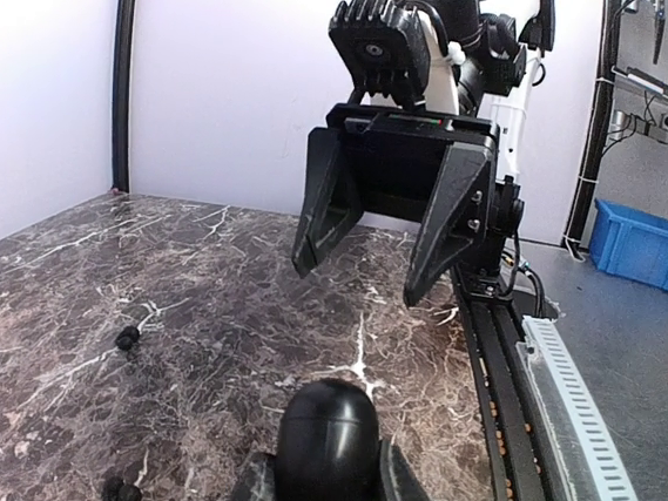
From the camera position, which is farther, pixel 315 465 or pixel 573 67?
pixel 573 67

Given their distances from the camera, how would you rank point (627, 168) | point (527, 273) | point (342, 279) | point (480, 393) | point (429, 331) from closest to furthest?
point (480, 393), point (429, 331), point (342, 279), point (527, 273), point (627, 168)

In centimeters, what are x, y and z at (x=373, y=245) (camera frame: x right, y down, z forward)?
(6.5, -0.8, 65.2)

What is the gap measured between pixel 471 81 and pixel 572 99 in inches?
22.49

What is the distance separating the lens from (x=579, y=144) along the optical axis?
68.6 cm

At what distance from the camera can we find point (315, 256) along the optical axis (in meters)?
0.202

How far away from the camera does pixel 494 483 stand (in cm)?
24.1

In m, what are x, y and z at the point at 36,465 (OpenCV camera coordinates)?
(-0.201, 0.147, 0.194)

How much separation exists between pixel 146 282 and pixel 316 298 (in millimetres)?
209

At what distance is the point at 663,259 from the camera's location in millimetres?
587

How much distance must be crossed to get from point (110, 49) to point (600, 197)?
3.949ft

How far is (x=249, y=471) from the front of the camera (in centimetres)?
7.7

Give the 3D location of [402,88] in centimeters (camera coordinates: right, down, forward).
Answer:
(3.1, -7.3, 17.1)

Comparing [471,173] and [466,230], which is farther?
[466,230]

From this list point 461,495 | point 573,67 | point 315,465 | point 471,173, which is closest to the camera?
point 315,465

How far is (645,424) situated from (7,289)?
0.722 metres

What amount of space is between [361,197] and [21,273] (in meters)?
0.466

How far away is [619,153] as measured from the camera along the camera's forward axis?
80.3 centimetres

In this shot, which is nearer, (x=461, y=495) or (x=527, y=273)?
(x=461, y=495)

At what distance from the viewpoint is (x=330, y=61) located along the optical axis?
71.5 cm

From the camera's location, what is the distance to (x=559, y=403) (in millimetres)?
320

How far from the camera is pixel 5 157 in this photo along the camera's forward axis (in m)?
0.514

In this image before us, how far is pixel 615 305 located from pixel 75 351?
2.341 feet
